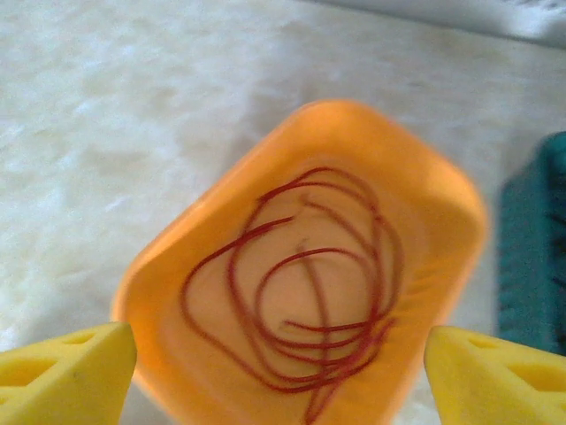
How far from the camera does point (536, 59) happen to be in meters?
0.437

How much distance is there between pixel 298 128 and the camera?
10.70 inches

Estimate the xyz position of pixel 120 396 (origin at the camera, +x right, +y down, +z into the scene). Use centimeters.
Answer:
(-4.0, 4.6, 8.7)

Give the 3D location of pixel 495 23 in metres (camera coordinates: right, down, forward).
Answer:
(0.284, -0.249, 0.446)

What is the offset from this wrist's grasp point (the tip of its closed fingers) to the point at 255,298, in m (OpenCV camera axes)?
(-0.017, 0.028, 0.166)

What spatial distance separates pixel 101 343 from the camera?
0.256ft

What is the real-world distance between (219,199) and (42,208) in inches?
5.92

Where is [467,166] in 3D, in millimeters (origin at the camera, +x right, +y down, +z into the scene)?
(191, -49, 346)

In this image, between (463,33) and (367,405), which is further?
(463,33)

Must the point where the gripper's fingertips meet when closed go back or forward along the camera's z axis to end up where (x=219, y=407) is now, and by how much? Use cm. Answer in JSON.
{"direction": "forward", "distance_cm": 13.0}

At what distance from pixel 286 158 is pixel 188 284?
12.6 cm

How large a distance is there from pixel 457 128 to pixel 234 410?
34.1 cm

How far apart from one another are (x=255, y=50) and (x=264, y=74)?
0.124 ft

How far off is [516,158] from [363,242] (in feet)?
0.689

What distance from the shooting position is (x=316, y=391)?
237mm

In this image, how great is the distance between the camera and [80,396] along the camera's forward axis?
2.77 inches

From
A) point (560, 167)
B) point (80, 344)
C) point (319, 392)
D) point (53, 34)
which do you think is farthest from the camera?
point (53, 34)

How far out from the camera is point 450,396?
3.22 inches

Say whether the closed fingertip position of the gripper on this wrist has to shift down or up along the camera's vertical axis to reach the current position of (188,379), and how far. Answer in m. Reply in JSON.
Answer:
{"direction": "down", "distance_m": 0.074}

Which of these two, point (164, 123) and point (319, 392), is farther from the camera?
point (164, 123)

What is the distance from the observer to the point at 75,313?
0.241 metres

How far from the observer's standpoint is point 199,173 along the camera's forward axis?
303mm

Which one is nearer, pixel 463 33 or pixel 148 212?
pixel 148 212

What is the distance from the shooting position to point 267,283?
0.265 meters

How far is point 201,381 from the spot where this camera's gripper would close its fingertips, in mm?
166

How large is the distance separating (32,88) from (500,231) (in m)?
0.446

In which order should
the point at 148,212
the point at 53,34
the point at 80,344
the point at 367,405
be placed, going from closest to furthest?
1. the point at 80,344
2. the point at 367,405
3. the point at 148,212
4. the point at 53,34
